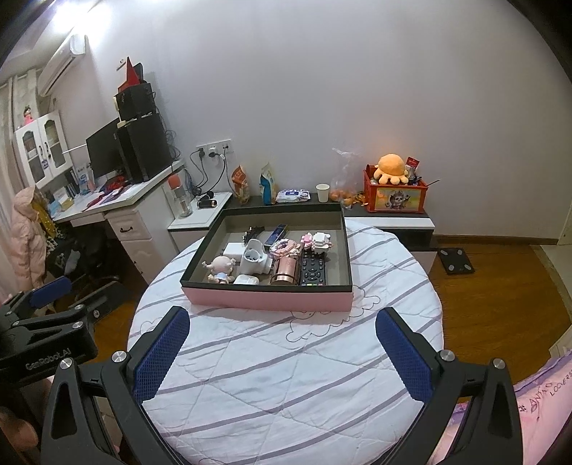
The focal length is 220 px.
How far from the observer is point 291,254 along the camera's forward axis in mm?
407

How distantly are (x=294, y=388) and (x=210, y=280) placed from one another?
216 mm

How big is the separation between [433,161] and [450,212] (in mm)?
418

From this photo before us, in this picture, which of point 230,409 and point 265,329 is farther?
point 265,329

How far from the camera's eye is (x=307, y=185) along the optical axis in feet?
4.349

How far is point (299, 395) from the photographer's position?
0.223 meters

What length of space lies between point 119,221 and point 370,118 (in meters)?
1.482

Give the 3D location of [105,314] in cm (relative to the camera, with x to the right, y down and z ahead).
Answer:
(-12.1, 5.3, 10.5)

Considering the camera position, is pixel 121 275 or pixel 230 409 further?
pixel 121 275

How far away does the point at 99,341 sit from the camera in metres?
1.007

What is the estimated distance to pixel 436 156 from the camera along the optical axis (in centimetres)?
106.0

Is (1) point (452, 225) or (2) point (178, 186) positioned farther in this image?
(1) point (452, 225)

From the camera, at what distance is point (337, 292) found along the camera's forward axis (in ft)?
0.992

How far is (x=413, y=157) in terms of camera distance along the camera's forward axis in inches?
43.33

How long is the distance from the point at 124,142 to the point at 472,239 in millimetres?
2447

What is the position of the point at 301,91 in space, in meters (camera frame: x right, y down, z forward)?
(0.085, -0.752, 1.014)

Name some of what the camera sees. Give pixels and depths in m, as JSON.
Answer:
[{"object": "pink-sided box", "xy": [267, 300], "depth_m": 0.330}, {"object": "white holder", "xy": [253, 259], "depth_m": 0.407}, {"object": "scale", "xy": [457, 260], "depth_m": 1.213}, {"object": "black remote", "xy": [313, 271], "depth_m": 0.377}, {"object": "copper cylinder", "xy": [284, 271], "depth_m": 0.349}, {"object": "white striped quilt", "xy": [285, 377], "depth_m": 0.247}]

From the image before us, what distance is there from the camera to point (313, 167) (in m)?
1.254
